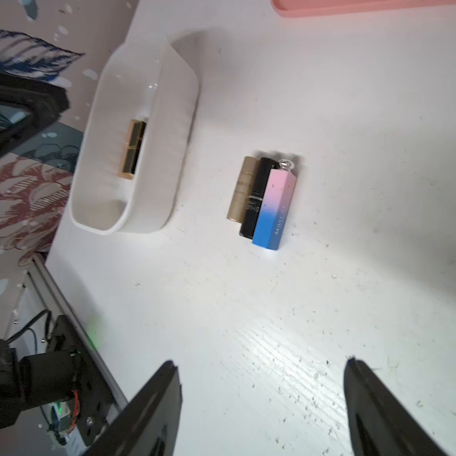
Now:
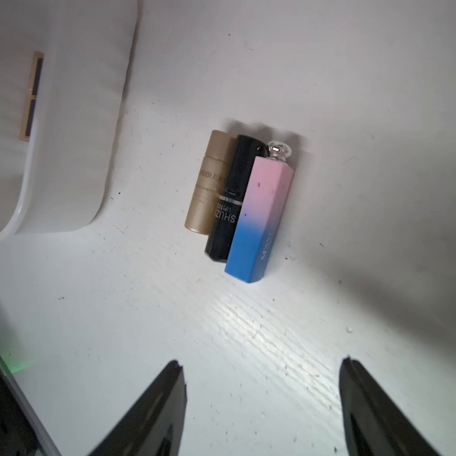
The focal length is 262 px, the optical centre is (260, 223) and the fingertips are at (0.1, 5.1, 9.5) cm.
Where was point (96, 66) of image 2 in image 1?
[171, 122]
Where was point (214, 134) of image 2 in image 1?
[246, 158]
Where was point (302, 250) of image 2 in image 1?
[303, 228]
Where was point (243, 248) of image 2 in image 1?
[263, 226]
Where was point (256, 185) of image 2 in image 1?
[271, 186]
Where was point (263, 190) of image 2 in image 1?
[275, 189]
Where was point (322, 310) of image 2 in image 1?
[316, 266]
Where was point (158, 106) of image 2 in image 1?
[210, 146]
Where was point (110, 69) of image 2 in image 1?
[180, 125]
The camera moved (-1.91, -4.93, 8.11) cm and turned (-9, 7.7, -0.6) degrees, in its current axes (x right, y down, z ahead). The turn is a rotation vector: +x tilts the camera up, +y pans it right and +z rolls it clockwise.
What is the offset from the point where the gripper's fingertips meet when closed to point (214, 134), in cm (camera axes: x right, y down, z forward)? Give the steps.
Same point in image 1: (246, 158)
Lens distortion: small, but non-square pixels can throw off triangulation
Depth: about 17.2 cm
Right of the camera: about -3.0 cm
Down from the camera: about -5.5 cm
From the fingertips = (right, down, depth) - fingertips = (-3.0, -5.5, 17.2) - (0.1, 5.1, 9.5) = (-3.1, -10.6, 7.7) cm
Between the fingers? no
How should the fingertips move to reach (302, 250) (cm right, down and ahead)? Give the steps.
Same point in image 1: (303, 228)
Lens distortion: small
Without the rotation = (303, 228) rotated by (9, -7.7, 0.6) degrees = (268, 187)
Disparity in y = 187 - 250 = -63 px
Pixels from centre = 187 - 223 = -36 px
Depth = (focal length * move down - pixels from centre * move ahead) / disparity = (262 * (-4.93) - (-36) * 8.11) / (-63) = (-1291.66 - (-291.96)) / (-63) = -999.7 / (-63) = 15.9 cm
Right of the camera = (x - centre x) * depth / focal length = (302 - 260) * 15.9 / 262 = 2.5 cm
Down from the camera = (y - centre y) * depth / focal length = (250 - 223) * 15.9 / 262 = 1.6 cm
From the fingertips = (right, down, depth) - fingertips = (2.5, 1.6, 15.9) - (0.1, 5.1, 9.5) = (2.4, -3.5, 6.4) cm
Between the fingers? no
